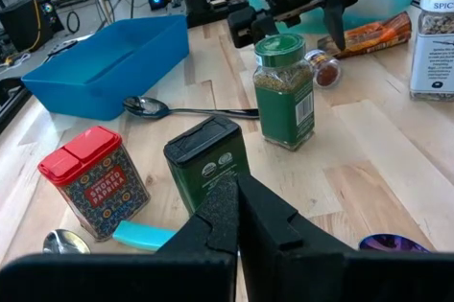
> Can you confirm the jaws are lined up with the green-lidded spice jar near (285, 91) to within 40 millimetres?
no
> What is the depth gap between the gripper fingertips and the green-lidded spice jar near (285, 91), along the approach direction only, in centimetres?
It's 17.4 centimetres.
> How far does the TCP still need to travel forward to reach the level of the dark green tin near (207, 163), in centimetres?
Around 11.2 centimetres forward.
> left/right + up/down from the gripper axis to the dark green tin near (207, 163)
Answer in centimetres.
Shift 0.9 centimetres left and 4.5 centimetres down.
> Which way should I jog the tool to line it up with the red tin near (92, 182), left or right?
Left, judging by the image.
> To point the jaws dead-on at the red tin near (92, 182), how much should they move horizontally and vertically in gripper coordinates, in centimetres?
Shift 10.4 centimetres left and 7.1 centimetres down.
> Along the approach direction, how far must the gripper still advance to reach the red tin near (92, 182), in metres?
The red tin near (92, 182) is 0.130 metres ahead.
